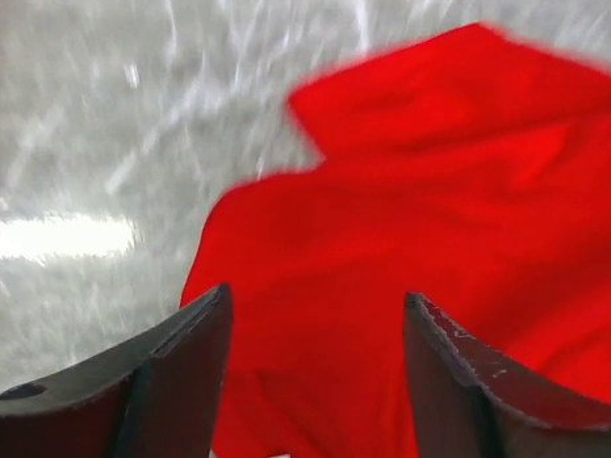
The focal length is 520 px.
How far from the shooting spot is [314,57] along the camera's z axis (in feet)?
1.083

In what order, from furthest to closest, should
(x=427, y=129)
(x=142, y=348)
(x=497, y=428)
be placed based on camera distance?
(x=427, y=129) > (x=142, y=348) > (x=497, y=428)

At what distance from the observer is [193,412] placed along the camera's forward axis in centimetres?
11.3

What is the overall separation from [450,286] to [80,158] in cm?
23.1

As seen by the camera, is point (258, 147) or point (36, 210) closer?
point (36, 210)

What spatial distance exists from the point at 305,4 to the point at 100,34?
0.411 feet

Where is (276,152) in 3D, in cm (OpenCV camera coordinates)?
(-1.7, -4.6, 31.6)

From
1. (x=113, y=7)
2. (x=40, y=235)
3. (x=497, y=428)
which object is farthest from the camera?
(x=113, y=7)

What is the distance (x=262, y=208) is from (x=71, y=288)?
0.362ft

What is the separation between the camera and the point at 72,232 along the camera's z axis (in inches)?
10.98

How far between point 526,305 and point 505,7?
225 mm

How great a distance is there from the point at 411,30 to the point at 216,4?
133 mm

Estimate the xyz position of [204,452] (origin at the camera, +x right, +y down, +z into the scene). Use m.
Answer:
(-0.024, 0.054, 0.124)

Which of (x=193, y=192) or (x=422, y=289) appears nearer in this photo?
(x=193, y=192)

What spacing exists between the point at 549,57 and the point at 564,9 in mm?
53

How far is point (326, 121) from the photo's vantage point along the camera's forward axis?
32.4cm

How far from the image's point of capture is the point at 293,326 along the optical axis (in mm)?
298

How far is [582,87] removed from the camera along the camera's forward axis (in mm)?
366

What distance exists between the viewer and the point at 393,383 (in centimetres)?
30.5

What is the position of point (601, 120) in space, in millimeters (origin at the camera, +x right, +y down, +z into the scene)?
(202, -75, 339)

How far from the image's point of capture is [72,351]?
0.273m

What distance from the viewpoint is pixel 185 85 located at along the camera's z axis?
30.4cm

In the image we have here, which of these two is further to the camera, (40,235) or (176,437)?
(40,235)
